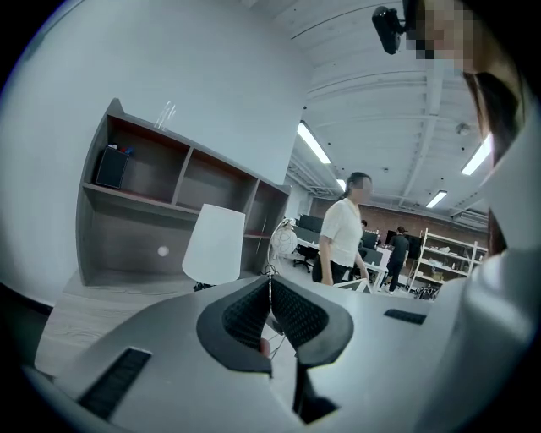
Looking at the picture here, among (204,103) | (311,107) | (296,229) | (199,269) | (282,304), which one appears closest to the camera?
(282,304)

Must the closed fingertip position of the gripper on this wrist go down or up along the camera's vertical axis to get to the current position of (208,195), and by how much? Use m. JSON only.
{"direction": "up", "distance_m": 0.140}

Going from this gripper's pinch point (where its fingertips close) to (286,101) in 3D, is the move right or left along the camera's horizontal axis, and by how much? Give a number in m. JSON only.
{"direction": "right", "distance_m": 0.113}

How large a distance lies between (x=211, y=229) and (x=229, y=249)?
2.31 inches

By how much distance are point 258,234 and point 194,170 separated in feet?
1.357

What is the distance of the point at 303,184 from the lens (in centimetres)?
443.8

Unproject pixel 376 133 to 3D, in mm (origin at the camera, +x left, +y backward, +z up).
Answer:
(-1783, -1543, 1381)

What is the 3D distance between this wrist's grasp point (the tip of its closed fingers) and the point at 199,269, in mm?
216

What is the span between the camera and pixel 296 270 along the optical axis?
9.303 ft

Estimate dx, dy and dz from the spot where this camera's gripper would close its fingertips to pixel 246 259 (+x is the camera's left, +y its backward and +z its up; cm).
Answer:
(15.3, -63.6, -21.4)

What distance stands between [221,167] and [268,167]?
0.326 meters

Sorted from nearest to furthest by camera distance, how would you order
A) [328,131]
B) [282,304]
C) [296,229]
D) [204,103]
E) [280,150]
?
[282,304]
[204,103]
[280,150]
[328,131]
[296,229]

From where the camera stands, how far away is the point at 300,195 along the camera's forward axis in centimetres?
489.4

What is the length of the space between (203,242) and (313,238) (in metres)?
2.667

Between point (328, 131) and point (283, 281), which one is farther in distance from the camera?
point (328, 131)

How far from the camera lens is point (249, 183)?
57.6cm

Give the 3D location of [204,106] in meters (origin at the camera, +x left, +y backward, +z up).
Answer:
(0.285, -0.419, 0.479)

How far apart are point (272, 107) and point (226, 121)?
364 mm

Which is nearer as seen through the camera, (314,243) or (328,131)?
(328,131)

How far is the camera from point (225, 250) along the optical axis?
267mm

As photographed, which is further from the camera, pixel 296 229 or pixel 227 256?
pixel 296 229

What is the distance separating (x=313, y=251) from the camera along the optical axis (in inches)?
111.81

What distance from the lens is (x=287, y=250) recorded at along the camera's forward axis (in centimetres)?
56.9

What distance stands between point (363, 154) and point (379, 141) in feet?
1.826

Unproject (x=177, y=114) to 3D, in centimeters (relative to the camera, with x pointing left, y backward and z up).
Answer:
(36.8, -35.7, 40.0)

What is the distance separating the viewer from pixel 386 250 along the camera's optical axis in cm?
170.5

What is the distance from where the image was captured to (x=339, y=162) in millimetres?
2938
